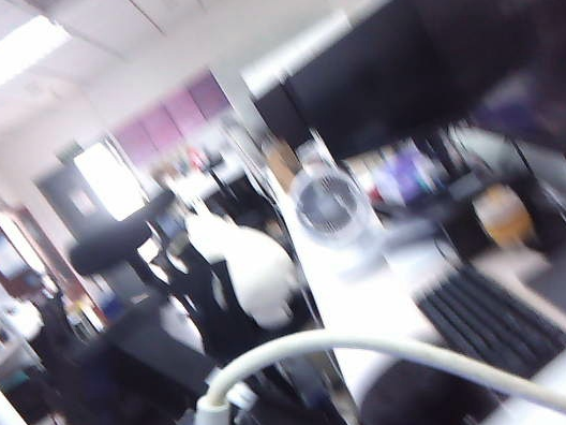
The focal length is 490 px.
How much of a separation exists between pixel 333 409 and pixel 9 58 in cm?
360.5

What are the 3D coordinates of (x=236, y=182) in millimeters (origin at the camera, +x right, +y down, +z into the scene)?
(-351, -221, 3655)

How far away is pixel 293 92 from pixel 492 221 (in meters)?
0.682

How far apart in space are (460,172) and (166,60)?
3856 mm

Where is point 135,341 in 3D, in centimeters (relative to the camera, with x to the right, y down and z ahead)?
(-11.8, 10.3, 38.4)

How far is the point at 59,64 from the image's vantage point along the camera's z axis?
4103mm

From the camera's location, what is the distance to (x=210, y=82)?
14.870ft

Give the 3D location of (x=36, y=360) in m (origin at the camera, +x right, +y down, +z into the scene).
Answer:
(-1.732, 1.038, 3.367)

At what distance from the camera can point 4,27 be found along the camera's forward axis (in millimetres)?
3296

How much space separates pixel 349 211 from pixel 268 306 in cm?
88.1

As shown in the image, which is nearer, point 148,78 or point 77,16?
point 77,16

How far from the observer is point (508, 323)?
0.787m

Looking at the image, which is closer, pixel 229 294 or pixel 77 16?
pixel 229 294

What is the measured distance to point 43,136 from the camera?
15.415ft

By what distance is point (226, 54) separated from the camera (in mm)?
4505

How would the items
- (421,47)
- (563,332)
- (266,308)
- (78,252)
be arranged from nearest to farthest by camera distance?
1. (563,332)
2. (421,47)
3. (78,252)
4. (266,308)

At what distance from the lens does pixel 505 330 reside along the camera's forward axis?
2.556 feet

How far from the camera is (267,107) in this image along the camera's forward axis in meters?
2.575

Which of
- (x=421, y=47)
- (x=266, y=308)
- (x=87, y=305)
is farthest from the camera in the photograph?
(x=87, y=305)

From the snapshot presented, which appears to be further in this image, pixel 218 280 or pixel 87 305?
pixel 87 305

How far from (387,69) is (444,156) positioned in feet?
0.982

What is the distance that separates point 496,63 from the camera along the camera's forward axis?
0.754 metres

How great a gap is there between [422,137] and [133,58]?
4.015 m
